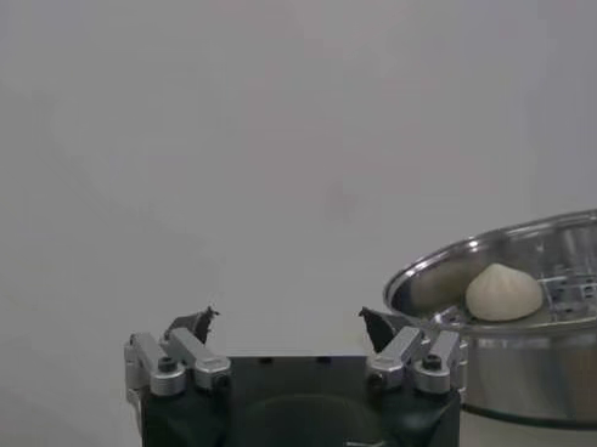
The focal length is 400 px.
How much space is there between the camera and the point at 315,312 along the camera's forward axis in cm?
67.8

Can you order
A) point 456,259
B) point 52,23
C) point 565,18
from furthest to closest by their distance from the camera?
point 565,18 → point 52,23 → point 456,259

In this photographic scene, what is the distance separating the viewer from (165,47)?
1.981 feet

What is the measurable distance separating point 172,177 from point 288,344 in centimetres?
33.7

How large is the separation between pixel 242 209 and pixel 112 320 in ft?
0.921

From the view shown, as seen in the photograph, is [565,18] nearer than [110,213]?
No

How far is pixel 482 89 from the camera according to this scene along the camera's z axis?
2.228 feet

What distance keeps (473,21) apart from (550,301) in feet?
1.527

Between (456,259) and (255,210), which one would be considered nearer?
(456,259)

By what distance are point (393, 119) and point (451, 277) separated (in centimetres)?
29.2

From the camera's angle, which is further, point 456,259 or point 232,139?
point 232,139

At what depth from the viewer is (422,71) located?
0.663 metres

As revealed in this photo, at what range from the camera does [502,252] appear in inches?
19.43

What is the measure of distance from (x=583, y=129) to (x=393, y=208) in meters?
0.352

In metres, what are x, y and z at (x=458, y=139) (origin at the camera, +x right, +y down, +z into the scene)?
(0.263, -0.139, 0.681)

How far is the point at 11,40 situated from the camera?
22.42 inches

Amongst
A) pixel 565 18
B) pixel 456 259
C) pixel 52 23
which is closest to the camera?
pixel 456 259

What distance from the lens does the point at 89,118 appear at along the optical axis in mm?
597

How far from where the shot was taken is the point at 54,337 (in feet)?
2.038

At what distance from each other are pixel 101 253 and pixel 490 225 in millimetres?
648

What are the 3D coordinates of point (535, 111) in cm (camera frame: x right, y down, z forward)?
(39.4, -18.7, 69.5)

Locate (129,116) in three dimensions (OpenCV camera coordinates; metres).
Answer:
(-0.265, -0.168, 0.606)

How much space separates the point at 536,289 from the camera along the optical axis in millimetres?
453
